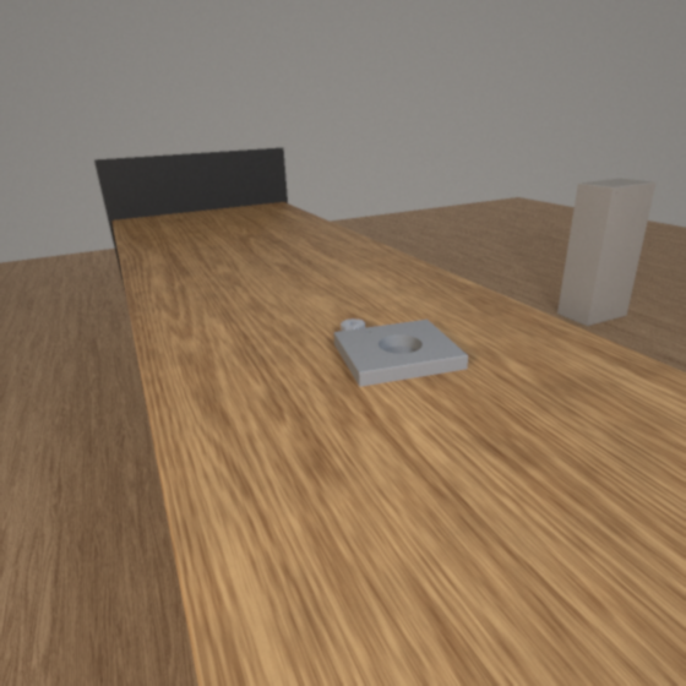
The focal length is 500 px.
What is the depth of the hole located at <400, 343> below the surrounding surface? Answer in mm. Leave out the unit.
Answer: 15
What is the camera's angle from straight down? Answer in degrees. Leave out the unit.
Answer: 65
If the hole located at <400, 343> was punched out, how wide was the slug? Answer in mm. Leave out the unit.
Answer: 50
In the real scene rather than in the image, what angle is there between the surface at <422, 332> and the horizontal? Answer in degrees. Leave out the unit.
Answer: 1
